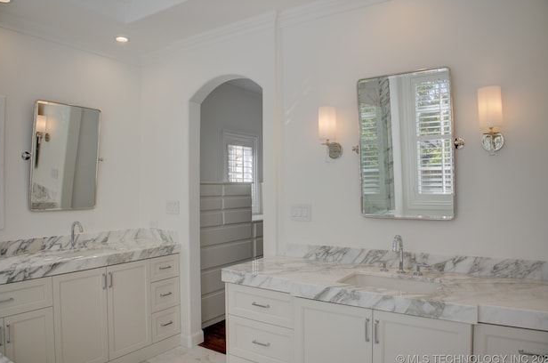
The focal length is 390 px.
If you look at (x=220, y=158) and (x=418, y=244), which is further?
(x=220, y=158)

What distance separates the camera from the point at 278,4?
2.80 metres

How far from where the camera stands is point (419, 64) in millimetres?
2418

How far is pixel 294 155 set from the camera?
2903 millimetres

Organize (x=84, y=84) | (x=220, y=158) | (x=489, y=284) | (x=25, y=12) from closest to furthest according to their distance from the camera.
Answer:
(x=489, y=284) → (x=25, y=12) → (x=84, y=84) → (x=220, y=158)

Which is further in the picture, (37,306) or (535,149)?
(37,306)

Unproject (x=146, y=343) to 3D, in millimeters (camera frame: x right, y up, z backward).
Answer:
(-1058, -1345, -3209)

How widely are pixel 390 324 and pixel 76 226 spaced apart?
2705 millimetres

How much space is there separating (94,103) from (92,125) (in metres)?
0.21

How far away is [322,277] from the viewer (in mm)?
2259

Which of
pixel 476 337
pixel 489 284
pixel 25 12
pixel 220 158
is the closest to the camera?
pixel 476 337

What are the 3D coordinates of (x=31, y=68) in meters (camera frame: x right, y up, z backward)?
(-1.93, 0.90, -3.08)

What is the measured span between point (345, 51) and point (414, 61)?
486mm

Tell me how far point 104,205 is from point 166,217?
22.4 inches

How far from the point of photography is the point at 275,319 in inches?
89.6

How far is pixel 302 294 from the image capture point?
2.13 m

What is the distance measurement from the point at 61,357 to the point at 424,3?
132 inches

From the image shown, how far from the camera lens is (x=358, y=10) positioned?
8.65 ft

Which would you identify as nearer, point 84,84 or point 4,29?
point 4,29

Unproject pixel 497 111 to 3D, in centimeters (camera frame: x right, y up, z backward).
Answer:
(119, 37, -207)

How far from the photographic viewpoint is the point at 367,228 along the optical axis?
259cm

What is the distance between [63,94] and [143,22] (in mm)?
936

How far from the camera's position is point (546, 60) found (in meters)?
2.06
